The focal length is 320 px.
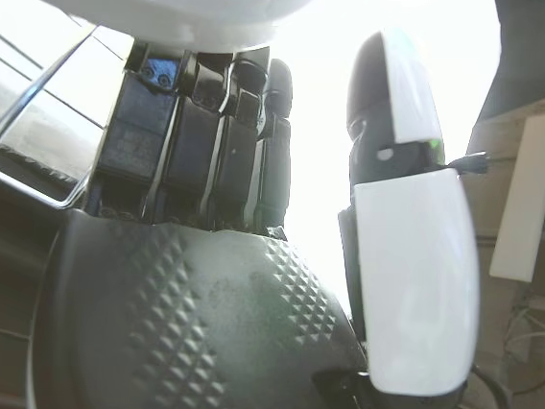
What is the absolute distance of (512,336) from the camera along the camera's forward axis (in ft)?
5.22

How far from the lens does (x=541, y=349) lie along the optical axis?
5.015 feet

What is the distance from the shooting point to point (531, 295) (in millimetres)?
1585

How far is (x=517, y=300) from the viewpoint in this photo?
5.283 ft

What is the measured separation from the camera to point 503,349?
1.60m
